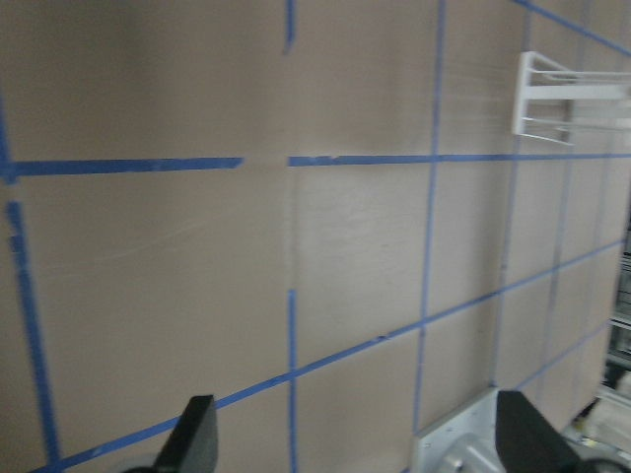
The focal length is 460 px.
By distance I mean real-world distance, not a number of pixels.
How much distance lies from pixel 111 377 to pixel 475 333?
611 mm

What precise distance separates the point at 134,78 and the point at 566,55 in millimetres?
790

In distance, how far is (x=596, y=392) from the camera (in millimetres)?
1384

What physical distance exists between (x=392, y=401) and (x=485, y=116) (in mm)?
443

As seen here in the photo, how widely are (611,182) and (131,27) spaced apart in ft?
3.858

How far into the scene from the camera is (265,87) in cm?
42.3

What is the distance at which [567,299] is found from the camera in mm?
1070

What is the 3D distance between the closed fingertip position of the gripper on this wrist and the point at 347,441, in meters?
0.501

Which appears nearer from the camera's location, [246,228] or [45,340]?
[45,340]

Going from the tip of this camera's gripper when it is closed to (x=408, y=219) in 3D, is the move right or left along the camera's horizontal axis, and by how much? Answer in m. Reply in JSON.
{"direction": "right", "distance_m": 0.108}

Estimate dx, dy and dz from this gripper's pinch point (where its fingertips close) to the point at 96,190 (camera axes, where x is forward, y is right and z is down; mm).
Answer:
(183, -179, -93)

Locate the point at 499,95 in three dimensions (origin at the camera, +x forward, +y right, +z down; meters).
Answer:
(0.700, 0.277, -0.220)

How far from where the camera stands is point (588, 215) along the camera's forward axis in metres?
1.063

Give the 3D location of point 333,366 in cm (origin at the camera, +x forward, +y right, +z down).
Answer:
(56.4, 1.9, 15.8)

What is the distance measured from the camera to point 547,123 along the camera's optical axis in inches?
32.53

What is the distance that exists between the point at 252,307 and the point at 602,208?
102.2 centimetres

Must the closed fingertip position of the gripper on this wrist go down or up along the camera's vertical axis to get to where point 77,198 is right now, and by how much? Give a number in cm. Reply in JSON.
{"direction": "up", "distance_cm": 8.7}

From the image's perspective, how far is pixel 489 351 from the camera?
844mm

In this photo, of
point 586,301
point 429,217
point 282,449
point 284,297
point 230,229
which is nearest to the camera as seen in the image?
point 230,229

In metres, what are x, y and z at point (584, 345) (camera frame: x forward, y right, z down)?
(1.219, 0.710, 0.286)

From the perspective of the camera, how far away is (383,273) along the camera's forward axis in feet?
1.945

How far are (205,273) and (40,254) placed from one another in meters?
0.135

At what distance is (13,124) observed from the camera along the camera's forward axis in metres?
0.301

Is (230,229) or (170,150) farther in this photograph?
(230,229)

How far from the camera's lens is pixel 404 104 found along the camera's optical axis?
0.557 m

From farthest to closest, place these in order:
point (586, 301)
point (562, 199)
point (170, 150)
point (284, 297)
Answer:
point (586, 301)
point (562, 199)
point (284, 297)
point (170, 150)

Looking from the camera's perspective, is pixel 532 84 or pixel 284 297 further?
pixel 532 84
